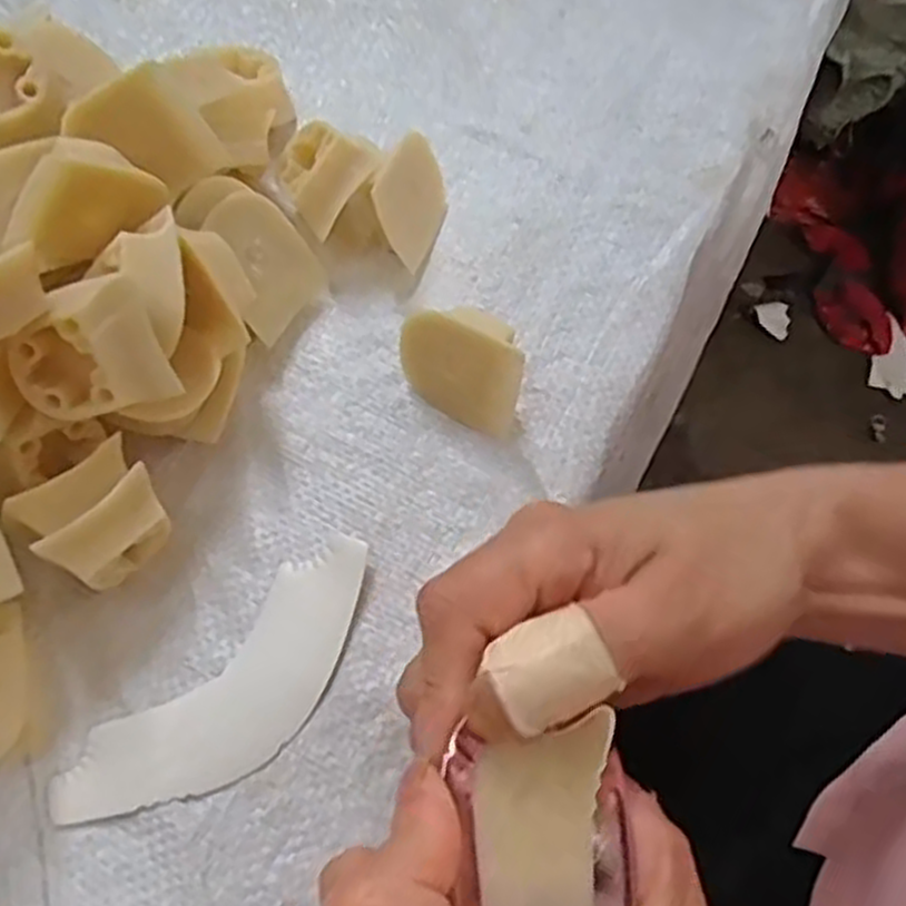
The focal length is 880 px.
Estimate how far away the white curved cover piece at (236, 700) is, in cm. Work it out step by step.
Opposite edges: (52, 821), (366, 552)
Actual size: about 12.8 cm
Apparent size = sqrt((366 - 52)^2 + (821 - 552)^2) = 413 px
Distance from the camera = focal length * actual size / apparent size = 880 * 12.8 / 413 = 27.3 cm
